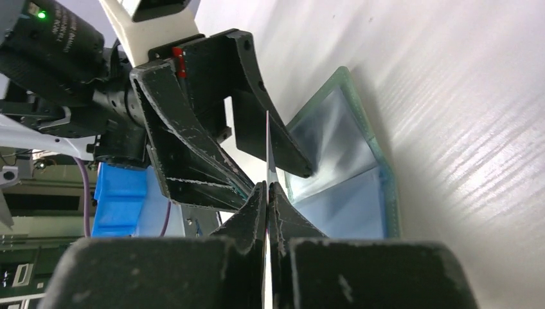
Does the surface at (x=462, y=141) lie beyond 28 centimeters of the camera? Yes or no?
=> no
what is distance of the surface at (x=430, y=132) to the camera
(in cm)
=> About 15.5 centimeters.
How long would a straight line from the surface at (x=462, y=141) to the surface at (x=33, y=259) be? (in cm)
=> I get 660.0 centimeters.
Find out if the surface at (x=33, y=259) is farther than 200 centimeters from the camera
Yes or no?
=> yes
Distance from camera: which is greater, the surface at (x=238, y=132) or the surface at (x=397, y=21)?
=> The surface at (x=238, y=132) is further.
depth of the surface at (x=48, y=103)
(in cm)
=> About 24.1 centimeters from the camera.
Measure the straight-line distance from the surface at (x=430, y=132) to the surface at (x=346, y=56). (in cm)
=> That's roughly 9.3 centimeters.
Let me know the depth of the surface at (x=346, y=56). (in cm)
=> It's roughly 21.5 centimeters from the lens.
